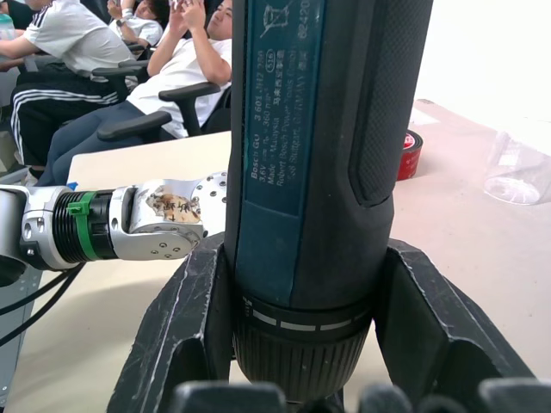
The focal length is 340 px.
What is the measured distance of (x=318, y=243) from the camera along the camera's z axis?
2.53 inches

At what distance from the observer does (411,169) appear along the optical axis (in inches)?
20.26

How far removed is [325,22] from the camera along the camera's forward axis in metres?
0.05

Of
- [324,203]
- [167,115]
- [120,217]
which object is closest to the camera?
[324,203]

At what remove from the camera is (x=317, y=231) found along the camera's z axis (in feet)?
0.21

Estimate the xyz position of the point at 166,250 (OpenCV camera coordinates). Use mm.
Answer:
(-87, 38, 264)

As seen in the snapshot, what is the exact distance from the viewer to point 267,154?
0.06 metres

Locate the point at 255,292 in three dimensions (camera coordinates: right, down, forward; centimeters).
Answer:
(-0.5, 2.0, 7.3)

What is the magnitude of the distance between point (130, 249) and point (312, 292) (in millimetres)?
223

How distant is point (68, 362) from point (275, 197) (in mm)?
303

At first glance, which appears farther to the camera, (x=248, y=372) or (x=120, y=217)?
(x=120, y=217)

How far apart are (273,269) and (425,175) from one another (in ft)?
1.69

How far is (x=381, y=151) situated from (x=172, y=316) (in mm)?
48

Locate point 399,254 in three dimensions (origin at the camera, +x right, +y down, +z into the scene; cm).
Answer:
(2.7, 1.2, 7.6)

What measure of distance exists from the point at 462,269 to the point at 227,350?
1.167 ft

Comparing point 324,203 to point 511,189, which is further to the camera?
point 511,189

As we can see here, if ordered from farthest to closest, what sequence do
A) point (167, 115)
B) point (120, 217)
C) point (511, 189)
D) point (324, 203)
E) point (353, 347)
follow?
point (167, 115)
point (511, 189)
point (120, 217)
point (353, 347)
point (324, 203)

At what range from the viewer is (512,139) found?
1.508ft

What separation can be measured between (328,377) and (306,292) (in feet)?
0.10

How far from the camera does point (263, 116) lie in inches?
2.38

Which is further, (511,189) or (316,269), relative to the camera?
(511,189)

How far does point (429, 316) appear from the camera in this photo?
0.06m

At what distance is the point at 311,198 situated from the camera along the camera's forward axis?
0.200 ft
